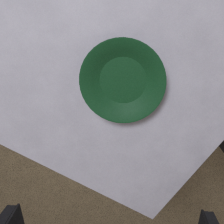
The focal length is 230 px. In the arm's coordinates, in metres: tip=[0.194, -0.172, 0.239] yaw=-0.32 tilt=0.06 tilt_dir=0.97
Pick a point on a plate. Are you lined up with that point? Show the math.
Plate: pixel (123, 79)
Spot straight below the gripper: (124, 82)
Gap right in the picture ≈ -0.003 m
Gap up in the picture ≈ 0.004 m
Picture right, in the arm's axes = (cos(yaw), sin(yaw)) = (cos(-0.32), sin(-0.32)) = (0.949, -0.315)
Picture up, in the arm's axes = (-sin(yaw), cos(yaw)) = (0.315, 0.949)
Move = gap right · picture right + gap up · picture up = -0.003 · (0.949, -0.315) + 0.004 · (0.315, 0.949) = (-0.002, 0.005) m
New position = tip + move = (0.194, -0.172) + (-0.002, 0.005) = (0.192, -0.167) m
Distance to move = √((-0.002)² + 0.005²) = 0.005 m
Lined up (within 0.02 m)? 0.005 < 0.02, so yes
